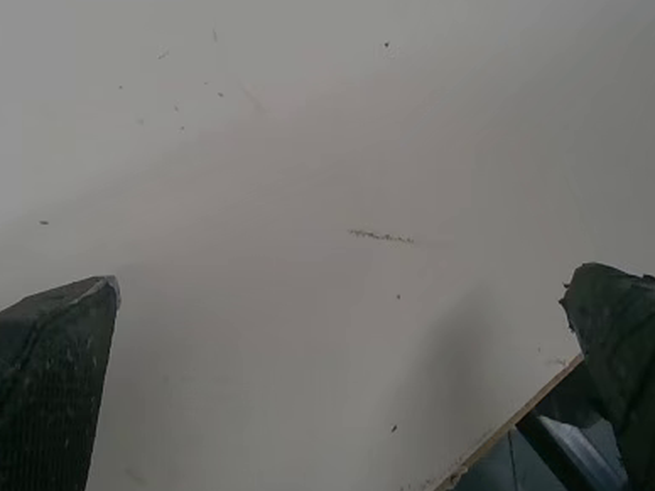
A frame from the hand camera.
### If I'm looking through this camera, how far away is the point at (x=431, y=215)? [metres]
Roughly 0.16 metres.

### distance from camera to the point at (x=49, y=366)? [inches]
Roughly 3 inches.

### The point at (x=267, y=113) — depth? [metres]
Roughly 0.16 metres.

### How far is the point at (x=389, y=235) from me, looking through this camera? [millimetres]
Roughly 152 millimetres.

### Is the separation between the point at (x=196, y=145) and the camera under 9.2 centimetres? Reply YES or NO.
NO.

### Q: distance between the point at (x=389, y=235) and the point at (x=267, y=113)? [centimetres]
Roughly 4 centimetres.

